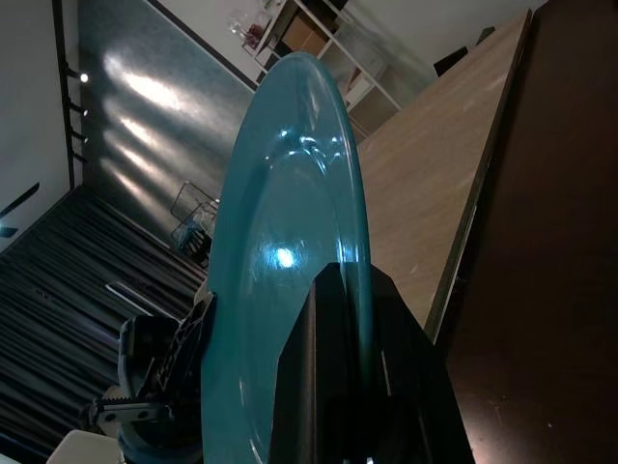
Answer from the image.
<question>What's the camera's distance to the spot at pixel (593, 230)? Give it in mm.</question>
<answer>About 241 mm</answer>
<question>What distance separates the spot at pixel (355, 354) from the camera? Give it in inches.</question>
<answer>About 2.9 in</answer>
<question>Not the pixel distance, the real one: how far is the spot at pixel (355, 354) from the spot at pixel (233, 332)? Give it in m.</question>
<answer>About 0.161 m</answer>
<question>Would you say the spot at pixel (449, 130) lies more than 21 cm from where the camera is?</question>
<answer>Yes</answer>
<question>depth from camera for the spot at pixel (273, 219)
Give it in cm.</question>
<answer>About 19.2 cm</answer>
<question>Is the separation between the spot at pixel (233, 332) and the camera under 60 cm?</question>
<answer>Yes</answer>
